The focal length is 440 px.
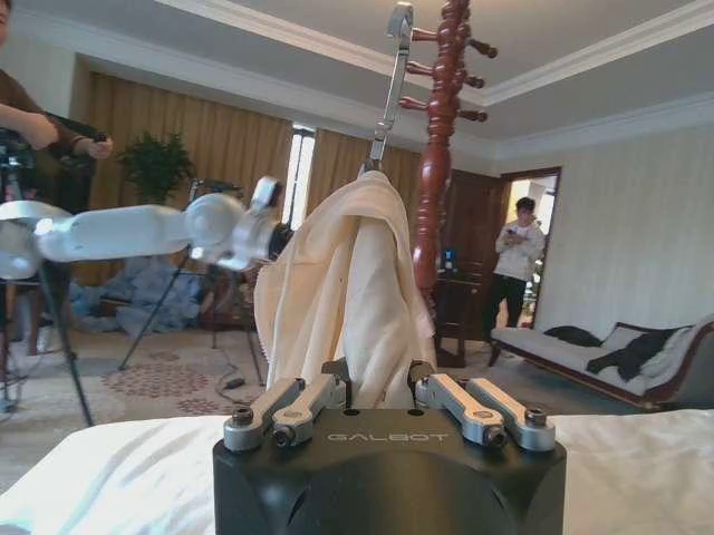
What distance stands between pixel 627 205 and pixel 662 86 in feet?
3.318

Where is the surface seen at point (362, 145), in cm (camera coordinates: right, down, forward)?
(11.9, -160.7, 553.5)

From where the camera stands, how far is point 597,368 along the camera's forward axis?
3.105 m

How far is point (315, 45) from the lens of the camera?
11.723 ft

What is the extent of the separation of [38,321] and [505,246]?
4.117 meters

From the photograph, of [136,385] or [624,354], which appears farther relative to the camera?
[624,354]

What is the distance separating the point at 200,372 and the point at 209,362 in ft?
0.763

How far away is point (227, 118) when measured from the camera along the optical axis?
4827 millimetres

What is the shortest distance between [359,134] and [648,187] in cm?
305.1

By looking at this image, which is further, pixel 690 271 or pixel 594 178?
pixel 594 178

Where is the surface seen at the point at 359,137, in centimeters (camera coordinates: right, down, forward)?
(8.9, -167.7, 543.7)

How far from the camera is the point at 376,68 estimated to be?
3805 millimetres

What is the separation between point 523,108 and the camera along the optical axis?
13.660 ft

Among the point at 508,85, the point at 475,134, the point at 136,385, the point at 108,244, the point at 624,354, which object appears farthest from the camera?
the point at 475,134

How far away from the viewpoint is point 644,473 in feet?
2.702

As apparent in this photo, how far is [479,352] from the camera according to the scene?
4657 millimetres

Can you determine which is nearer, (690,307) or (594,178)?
(690,307)

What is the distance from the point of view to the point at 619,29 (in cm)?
285.7

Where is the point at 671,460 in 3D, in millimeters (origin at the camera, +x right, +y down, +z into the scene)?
(666, 396, 906)

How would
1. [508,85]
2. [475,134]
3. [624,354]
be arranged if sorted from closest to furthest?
[624,354] → [508,85] → [475,134]

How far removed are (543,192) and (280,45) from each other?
10.407ft

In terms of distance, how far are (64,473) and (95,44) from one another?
432.9 cm

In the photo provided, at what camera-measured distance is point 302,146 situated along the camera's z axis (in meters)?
5.298
